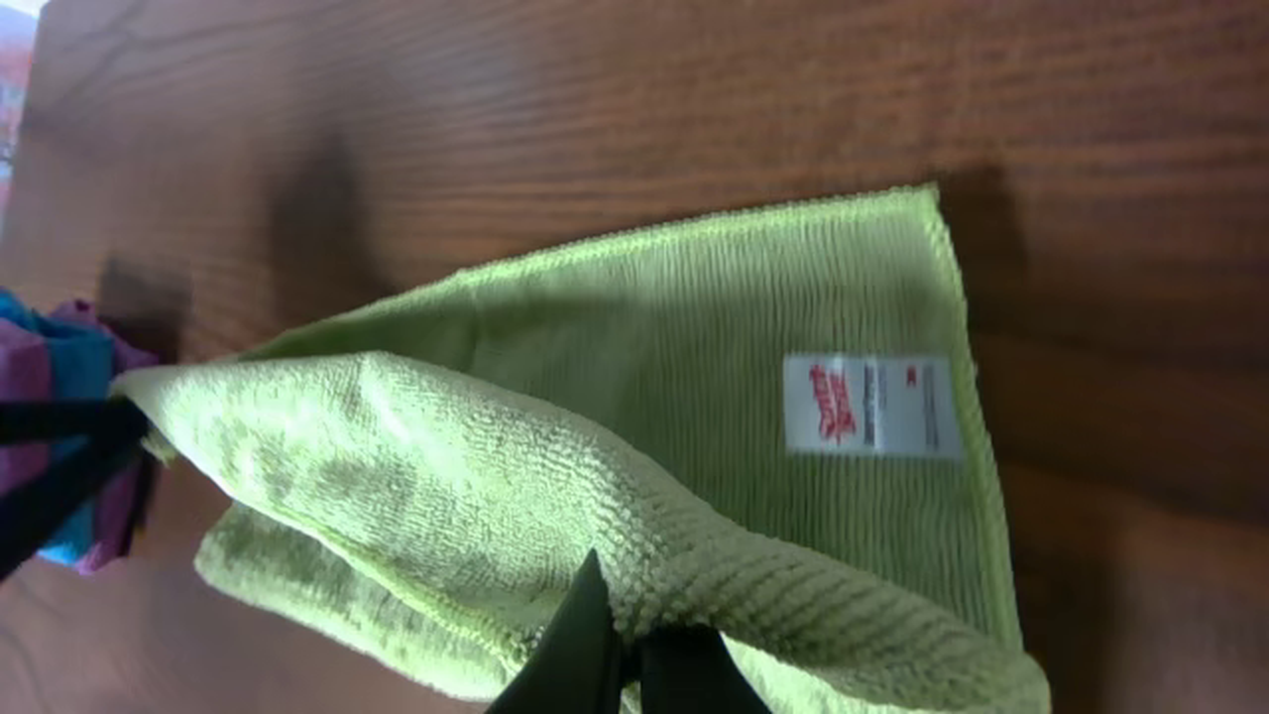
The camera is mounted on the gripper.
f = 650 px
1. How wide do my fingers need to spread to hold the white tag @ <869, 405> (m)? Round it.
0.02 meters, roughly.
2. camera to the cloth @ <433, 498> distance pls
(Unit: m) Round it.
0.18 meters.
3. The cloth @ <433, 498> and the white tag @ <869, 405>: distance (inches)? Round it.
My estimate is 5 inches.
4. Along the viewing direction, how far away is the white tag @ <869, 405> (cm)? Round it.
14 centimeters, roughly.
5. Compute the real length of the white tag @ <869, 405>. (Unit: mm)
That's around 36 millimeters.
